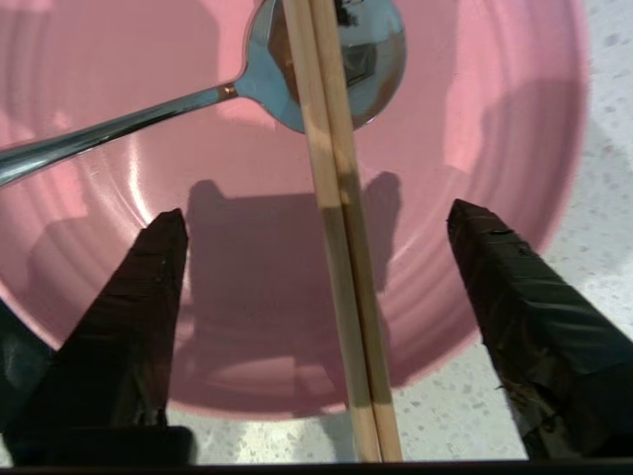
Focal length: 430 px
Of the two, the round salmon-pink plate located at [55, 86] and the spot at pixel [500, 195], the farther is the spot at pixel [500, 195].
From the camera's viewpoint, the farther of the shiny long-handled spoon located at [55, 142] and the spot at pixel [171, 127] is the spot at pixel [171, 127].
The estimated depth of the spot at pixel [462, 94] from the camera is 163 mm.
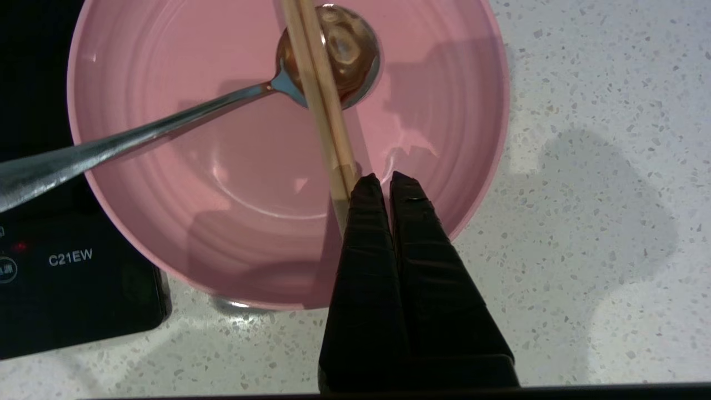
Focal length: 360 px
Of the two, the counter located at [583, 167] and the spoon located at [167, 122], the farther is the counter.
The estimated depth of the pink plate located at [167, 222] from the camera is 172 mm.
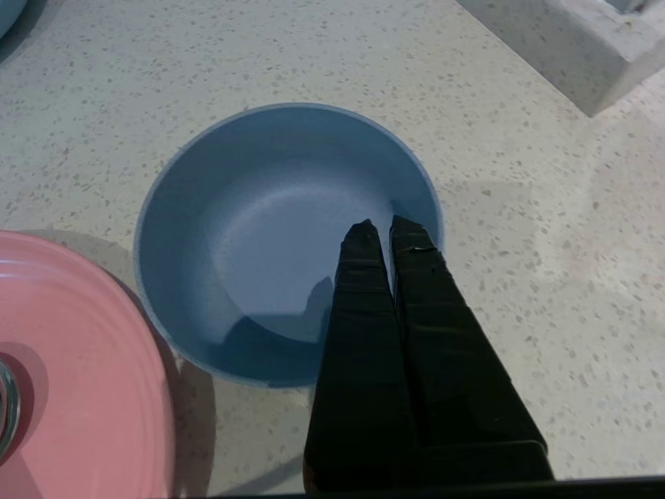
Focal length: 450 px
Of the two, the spot at pixel [78, 98] and the bowl located at [255, 235], the farther is the spot at pixel [78, 98].
The estimated depth of the spot at pixel [581, 372] from the camera is 192 mm.
